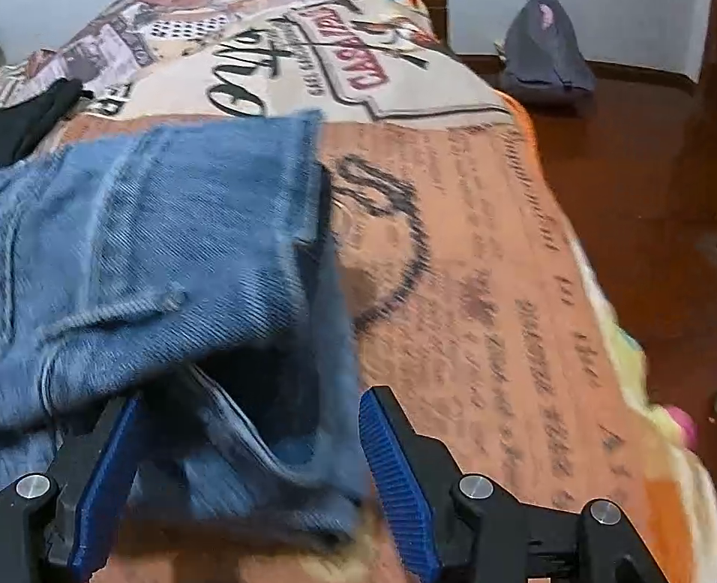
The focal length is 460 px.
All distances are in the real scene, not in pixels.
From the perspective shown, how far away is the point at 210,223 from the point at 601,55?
205.8 cm

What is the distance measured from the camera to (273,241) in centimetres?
13.4

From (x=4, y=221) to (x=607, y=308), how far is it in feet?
1.07

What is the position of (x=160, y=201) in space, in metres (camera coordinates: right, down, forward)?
(-0.065, -0.030, 0.142)

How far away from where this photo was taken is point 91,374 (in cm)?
10.3

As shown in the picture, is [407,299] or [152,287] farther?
[407,299]

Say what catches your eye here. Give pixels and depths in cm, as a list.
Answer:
- jeans (83,267): 12.5 cm
- dark bag (548,49): 129.5 cm

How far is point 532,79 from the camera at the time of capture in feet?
4.36

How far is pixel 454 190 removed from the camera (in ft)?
1.07

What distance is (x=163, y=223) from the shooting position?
0.446 feet

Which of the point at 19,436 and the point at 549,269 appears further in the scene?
the point at 549,269

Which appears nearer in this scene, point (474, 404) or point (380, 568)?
point (380, 568)

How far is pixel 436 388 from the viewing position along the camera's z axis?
0.22 metres

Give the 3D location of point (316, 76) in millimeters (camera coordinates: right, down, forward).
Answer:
(-32, -204, 409)

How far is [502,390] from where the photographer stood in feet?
0.71

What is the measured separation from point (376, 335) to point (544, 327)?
0.10 meters

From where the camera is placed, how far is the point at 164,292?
0.12m

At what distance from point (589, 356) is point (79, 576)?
246mm
